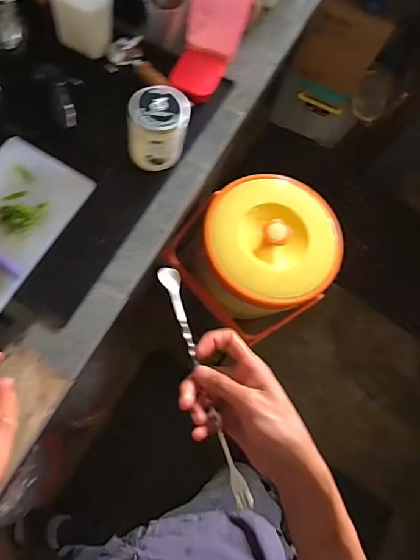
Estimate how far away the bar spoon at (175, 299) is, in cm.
46.1
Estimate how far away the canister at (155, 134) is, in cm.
75.5
